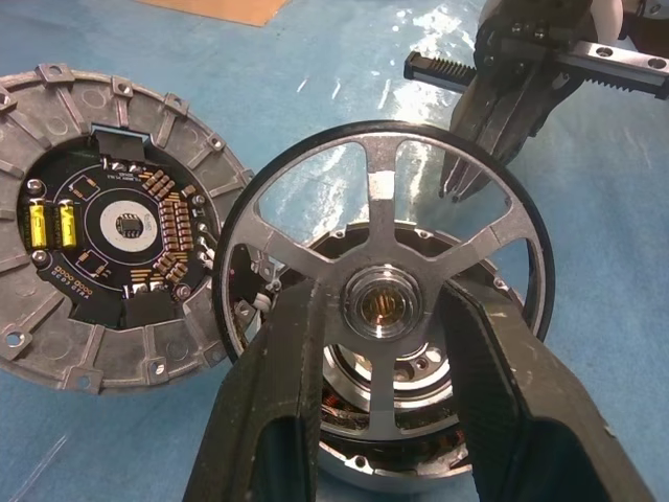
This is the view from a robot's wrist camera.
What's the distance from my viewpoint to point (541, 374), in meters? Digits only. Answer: 0.062
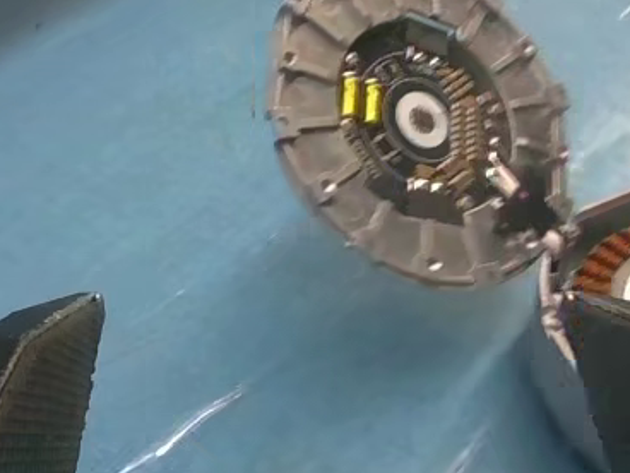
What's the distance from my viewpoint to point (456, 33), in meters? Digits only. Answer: 0.187
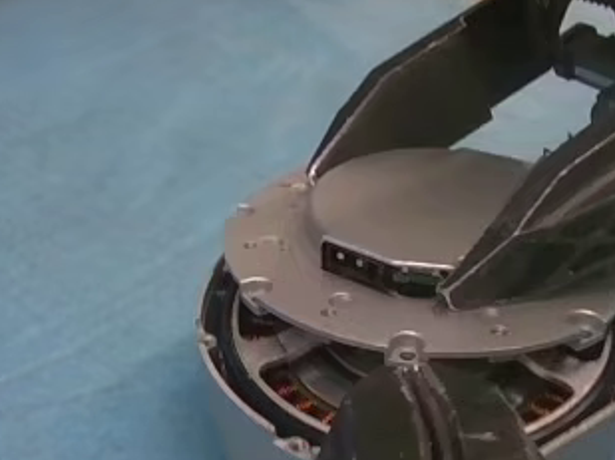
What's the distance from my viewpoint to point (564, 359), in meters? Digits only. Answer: 0.142
